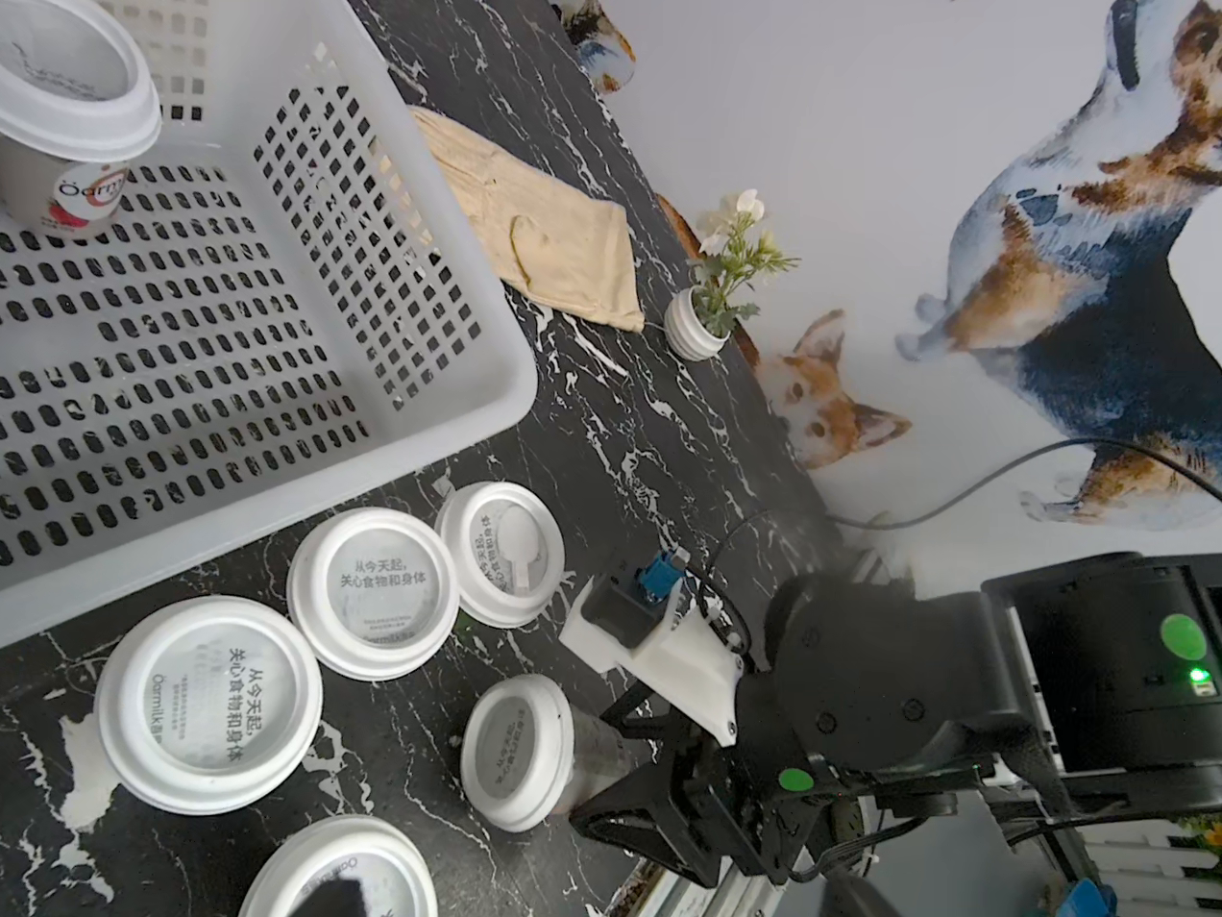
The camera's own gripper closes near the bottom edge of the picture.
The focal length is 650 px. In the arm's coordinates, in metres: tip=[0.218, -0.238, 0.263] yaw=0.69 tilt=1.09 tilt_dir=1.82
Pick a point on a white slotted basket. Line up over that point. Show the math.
White slotted basket: pixel (0, 423)
Where the gripper would land: (266, 899)
Gap right in the image ≈ -0.123 m
Gap up in the image ≈ 0.167 m
Image right, in the arm's axes = (cos(yaw), sin(yaw)) = (cos(0.69), sin(0.69)) = (0.771, 0.637)
Image up, in the arm's axes = (-sin(yaw), cos(yaw)) = (-0.637, 0.771)
Move = gap right · image right + gap up · image up = -0.123 · (0.771, 0.637) + 0.167 · (-0.637, 0.771) = (-0.201, 0.050) m
Goal = tip + move = (0.218, -0.238) + (-0.201, 0.050) = (0.017, -0.188) m
Length of the move = √((-0.201)² + 0.050²) = 0.207 m
Lined up already (within 0.02 m)? 0.207 ≥ 0.02, so no
